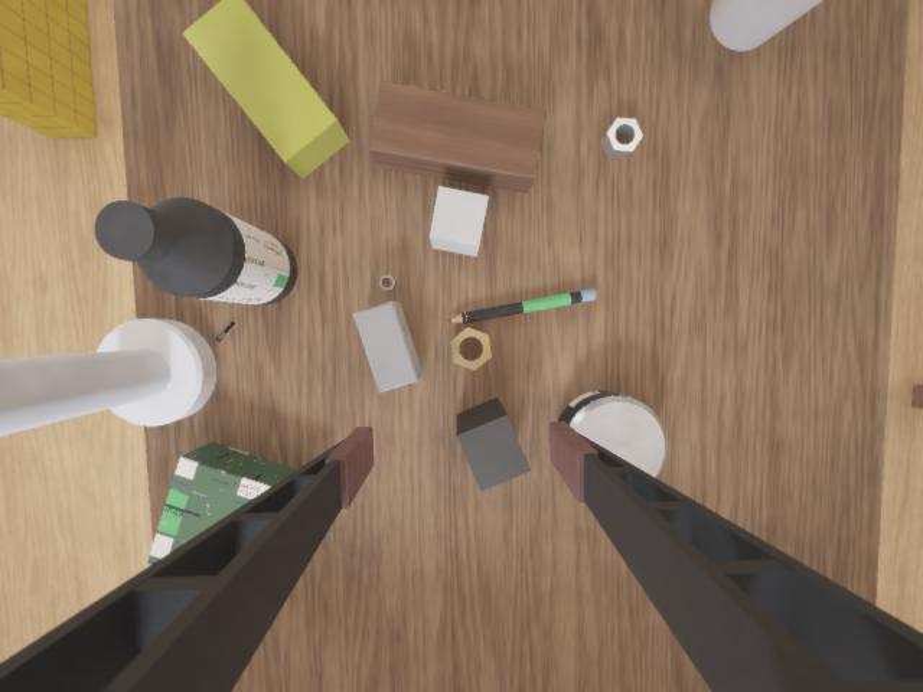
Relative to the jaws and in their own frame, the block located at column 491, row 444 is 2.2 cm to the right, 3.5 cm down and 9.5 cm forward.
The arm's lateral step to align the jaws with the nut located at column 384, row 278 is 6.5 cm to the left.
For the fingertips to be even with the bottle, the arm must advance 5.5 cm.
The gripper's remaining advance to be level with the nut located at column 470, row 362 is 14.0 cm.
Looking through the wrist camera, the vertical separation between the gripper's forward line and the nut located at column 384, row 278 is 9.1 cm up.
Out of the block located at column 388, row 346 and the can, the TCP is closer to the block.
